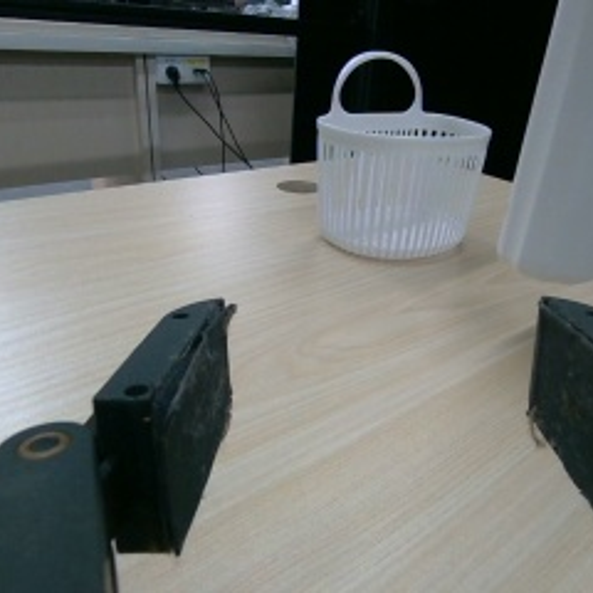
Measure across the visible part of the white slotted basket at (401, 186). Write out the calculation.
Physical size ≈ 12.2 cm
Edge pixels: (317, 139), (478, 180)
Apparent size = √((478 − 317)² + (180 − 139)²) = 166 px
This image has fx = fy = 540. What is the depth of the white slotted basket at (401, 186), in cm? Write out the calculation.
Distance from the camera = focal length × physical size / apparent size = 540 × 12.2 / 166 = 39.7 cm
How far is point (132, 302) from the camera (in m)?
0.317
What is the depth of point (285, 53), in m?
1.494
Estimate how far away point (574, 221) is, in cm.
26.8
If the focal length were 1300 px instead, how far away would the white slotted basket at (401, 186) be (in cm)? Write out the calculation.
Distance from the camera = focal length × physical size / apparent size = 1300 × 12.2 / 166 = 95.5 cm
